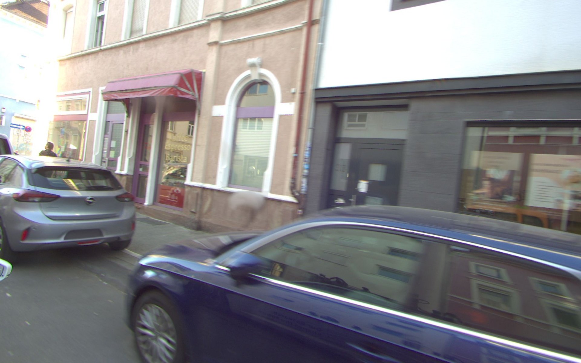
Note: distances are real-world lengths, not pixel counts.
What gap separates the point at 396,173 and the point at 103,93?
26.9 ft

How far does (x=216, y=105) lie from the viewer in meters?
7.32

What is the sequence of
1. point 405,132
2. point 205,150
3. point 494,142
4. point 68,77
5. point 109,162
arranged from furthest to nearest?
point 68,77, point 109,162, point 205,150, point 405,132, point 494,142

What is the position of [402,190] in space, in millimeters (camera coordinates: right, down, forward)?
(1831, 10, 4953)

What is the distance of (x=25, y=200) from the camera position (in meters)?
3.79

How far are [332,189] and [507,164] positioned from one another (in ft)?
9.21

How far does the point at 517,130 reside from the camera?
14.4 ft

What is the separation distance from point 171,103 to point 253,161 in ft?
12.7

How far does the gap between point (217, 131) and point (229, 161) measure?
0.77m

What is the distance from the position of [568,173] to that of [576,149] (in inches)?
15.0

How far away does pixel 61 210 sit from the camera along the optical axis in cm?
406

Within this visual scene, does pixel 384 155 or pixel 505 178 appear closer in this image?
pixel 505 178

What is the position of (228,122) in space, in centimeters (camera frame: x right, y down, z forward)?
(-153, -153, 715)

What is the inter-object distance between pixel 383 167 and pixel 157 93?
551cm

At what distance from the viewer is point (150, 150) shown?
9.95m

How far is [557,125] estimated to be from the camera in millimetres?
4005

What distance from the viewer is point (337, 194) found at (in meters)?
5.84

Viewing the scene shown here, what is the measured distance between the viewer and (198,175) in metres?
7.43

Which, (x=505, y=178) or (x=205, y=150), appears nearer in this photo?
(x=505, y=178)

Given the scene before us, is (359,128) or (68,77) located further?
(68,77)

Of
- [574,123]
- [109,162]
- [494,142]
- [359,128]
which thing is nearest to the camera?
[574,123]

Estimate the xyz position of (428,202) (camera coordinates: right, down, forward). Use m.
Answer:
(2.15, 0.20, 4.67)

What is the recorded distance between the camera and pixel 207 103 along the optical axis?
7419 millimetres
